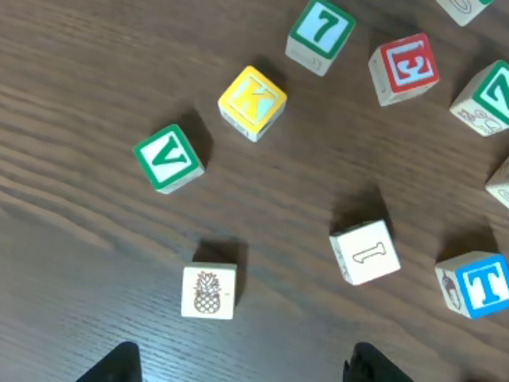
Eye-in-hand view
If this photo were turned upside down, would the red-lettered cube at (402, 62) show up to the left or right of the yellow-faced cube at (254, 99)? left
If the yellow-faced cube at (254, 99) had been mistakenly moved to exactly where the red-lettered cube at (402, 62) is, which way would it need to go back in the image, right or left? left
After a left-right mirror of this image, would the blue-lettered cube at (474, 273) sit in the right or left half? left
Is a small leftward camera yaw a good way to centre the blue-lettered cube at (474, 273)? no
